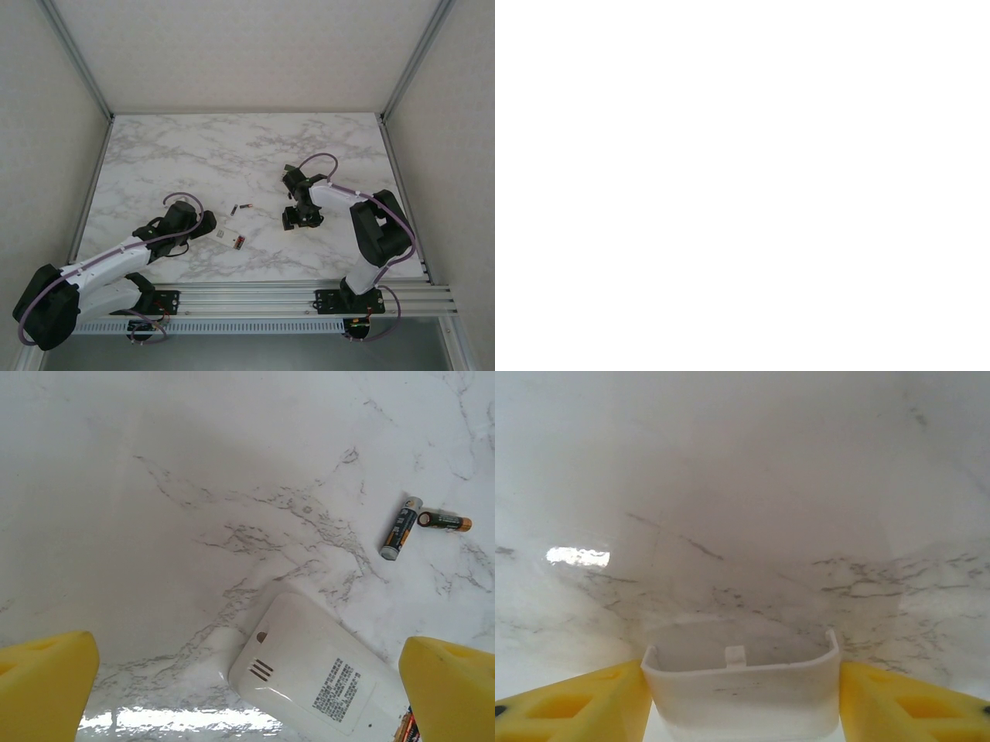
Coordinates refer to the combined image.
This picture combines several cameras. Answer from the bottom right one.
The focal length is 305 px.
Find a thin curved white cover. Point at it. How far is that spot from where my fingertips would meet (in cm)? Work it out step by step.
Where the fingertips would meet: at (744, 676), depth ≈ 9.3 cm
Thin curved white cover: at (741, 687), depth ≈ 8.0 cm
Forward = object depth - fingertip depth = 8.0 - 9.3 = -1.3 cm
Right of the fingertips ≈ -0.1 cm
Down from the fingertips ≈ -0.2 cm
Distance = √(forward² + right² + down²) = √((-1.3)² + (-0.1)² + (-0.2)²) = 1.3 cm
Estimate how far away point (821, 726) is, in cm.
8.7
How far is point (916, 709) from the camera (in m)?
0.071
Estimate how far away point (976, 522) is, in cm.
7.1
